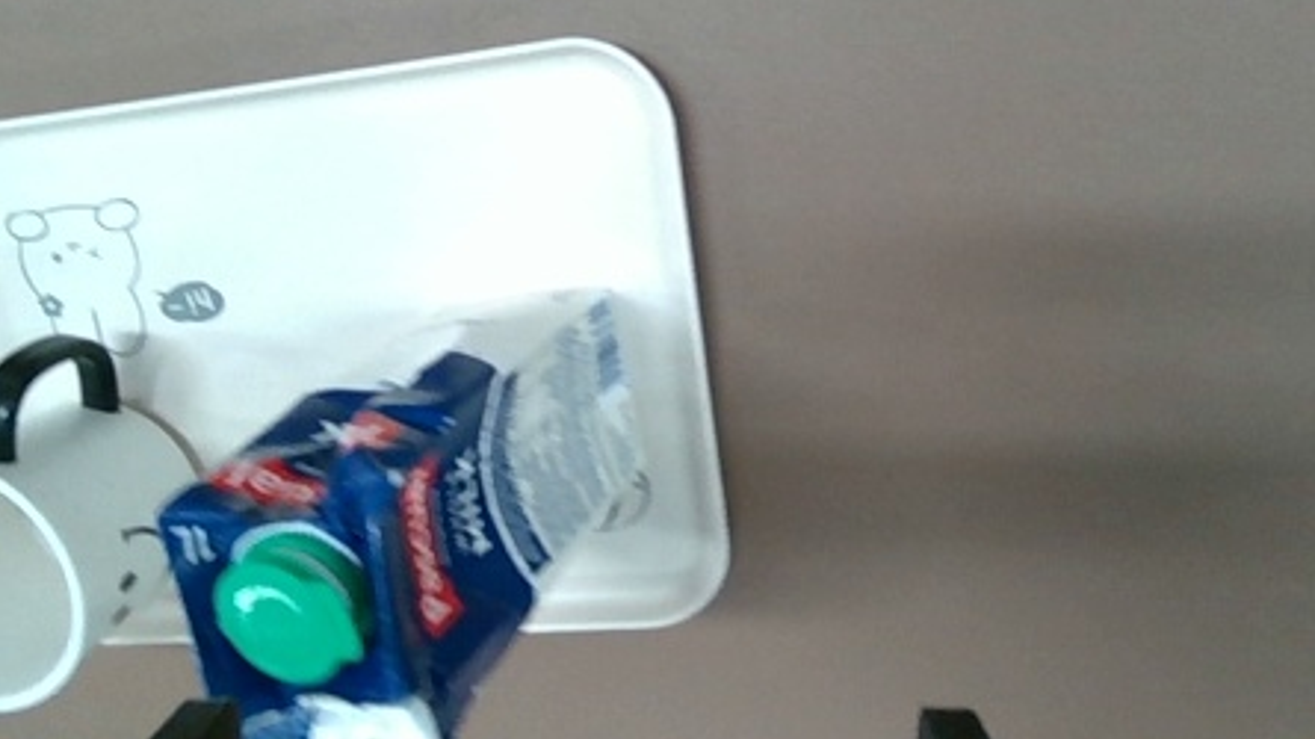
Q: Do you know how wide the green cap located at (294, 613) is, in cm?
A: 3.4cm
